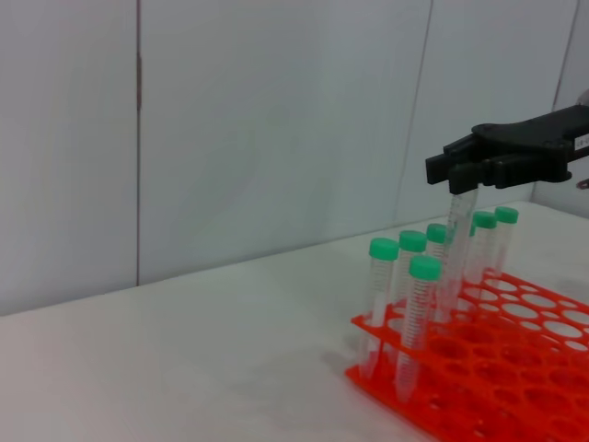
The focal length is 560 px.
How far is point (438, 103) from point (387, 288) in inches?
17.63

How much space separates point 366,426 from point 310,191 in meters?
0.343

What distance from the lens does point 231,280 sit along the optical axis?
1.952 feet

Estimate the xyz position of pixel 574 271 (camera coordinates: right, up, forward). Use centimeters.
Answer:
(36.7, -6.1, 72.6)

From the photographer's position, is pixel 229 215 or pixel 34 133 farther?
pixel 229 215

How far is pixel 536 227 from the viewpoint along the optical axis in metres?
0.880

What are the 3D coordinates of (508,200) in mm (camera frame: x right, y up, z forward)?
(387, 41, 992)

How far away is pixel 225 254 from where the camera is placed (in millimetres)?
636

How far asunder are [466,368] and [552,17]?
72.5cm

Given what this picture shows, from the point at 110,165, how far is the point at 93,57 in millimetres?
96

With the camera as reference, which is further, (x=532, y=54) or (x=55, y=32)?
(x=532, y=54)

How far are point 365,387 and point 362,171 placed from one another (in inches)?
14.22

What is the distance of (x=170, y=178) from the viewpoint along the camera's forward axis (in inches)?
22.20

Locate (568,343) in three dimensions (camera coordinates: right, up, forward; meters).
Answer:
(0.225, -0.097, 0.455)

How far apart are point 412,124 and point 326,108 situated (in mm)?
163

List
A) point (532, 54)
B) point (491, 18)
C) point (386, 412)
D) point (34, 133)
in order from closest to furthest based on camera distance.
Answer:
1. point (386, 412)
2. point (34, 133)
3. point (491, 18)
4. point (532, 54)

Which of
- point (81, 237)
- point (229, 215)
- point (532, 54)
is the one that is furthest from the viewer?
point (532, 54)

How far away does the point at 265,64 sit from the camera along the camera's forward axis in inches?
23.18

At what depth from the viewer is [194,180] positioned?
1.906 feet

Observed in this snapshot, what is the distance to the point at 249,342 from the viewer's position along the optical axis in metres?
0.486

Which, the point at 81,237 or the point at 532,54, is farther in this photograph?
the point at 532,54

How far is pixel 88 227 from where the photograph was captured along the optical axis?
1.735 feet

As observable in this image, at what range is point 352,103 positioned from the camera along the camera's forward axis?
683mm
